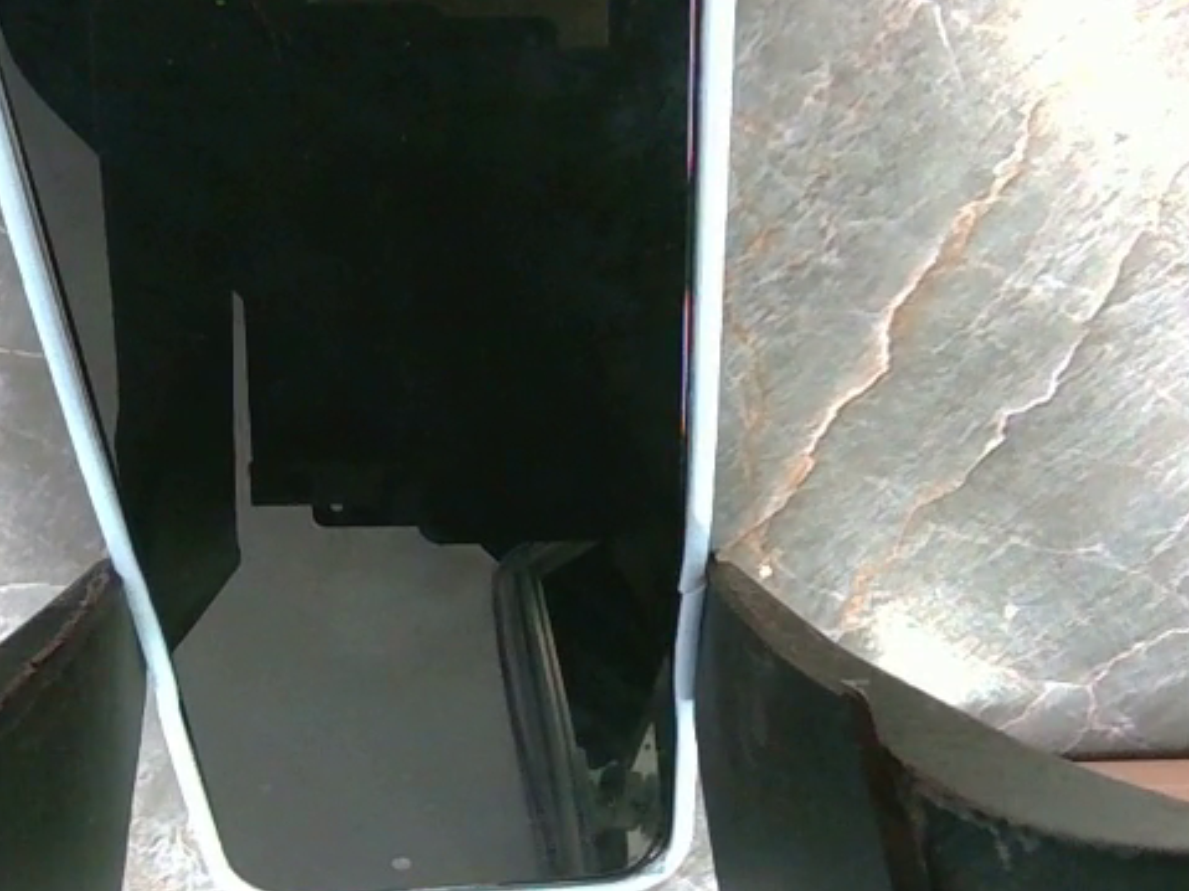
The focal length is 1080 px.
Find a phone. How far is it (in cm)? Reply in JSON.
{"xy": [351, 83], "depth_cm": 11.1}
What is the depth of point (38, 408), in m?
0.140
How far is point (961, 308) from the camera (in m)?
0.130
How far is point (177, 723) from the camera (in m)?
0.151
